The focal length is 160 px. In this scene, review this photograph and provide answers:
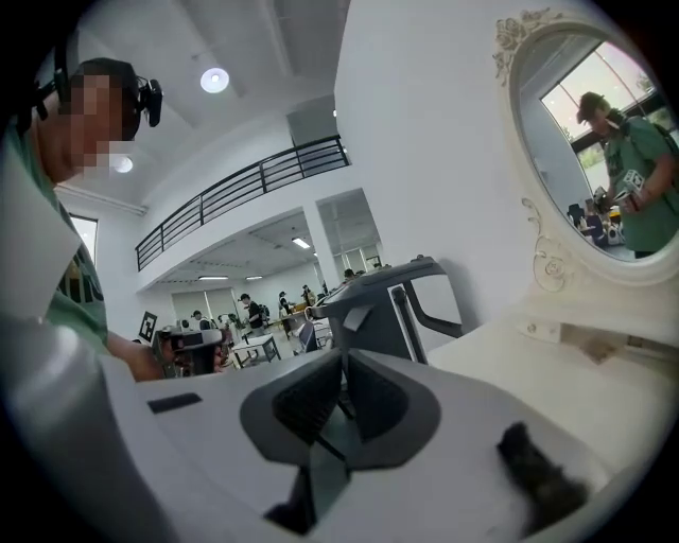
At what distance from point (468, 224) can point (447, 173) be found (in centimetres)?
27.0

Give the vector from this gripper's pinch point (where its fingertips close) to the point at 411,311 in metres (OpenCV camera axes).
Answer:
(0.314, 0.117, 0.565)

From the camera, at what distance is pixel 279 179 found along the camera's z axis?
2.63 m

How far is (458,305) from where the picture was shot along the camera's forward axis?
88.8cm

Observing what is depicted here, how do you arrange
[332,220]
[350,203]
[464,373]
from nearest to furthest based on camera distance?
[464,373]
[350,203]
[332,220]

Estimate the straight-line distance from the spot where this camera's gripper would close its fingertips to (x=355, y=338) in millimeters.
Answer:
624

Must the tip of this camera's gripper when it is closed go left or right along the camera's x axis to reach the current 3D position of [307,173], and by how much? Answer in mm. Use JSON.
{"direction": "left", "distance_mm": 649}

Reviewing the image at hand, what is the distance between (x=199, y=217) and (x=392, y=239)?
146.97 inches

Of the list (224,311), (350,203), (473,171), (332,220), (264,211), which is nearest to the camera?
(473,171)

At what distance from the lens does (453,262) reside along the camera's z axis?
839mm

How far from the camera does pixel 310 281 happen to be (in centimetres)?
565.1

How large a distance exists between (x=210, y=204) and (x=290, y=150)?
198.8 cm

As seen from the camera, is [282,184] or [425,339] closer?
[425,339]

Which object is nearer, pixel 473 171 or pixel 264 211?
pixel 473 171

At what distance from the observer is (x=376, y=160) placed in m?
1.42

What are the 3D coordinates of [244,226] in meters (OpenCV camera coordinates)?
(-1.696, -0.816, 2.457)

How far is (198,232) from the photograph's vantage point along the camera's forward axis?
2.49 metres

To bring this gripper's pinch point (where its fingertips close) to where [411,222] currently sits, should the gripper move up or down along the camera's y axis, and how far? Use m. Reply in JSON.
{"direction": "up", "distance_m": 0.480}

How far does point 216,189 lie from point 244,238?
4.094 feet

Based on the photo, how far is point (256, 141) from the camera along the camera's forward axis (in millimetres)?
2833

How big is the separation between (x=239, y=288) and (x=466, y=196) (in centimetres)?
683.5

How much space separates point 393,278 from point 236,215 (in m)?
2.96

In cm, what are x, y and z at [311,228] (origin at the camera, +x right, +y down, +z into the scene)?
(-48.7, -70.6, 243.0)

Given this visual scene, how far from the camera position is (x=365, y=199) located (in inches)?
116.38

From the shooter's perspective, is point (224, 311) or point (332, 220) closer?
point (332, 220)

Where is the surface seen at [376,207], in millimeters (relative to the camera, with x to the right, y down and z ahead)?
(461, -905, 2063)

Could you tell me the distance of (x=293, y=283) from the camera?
561.4 cm
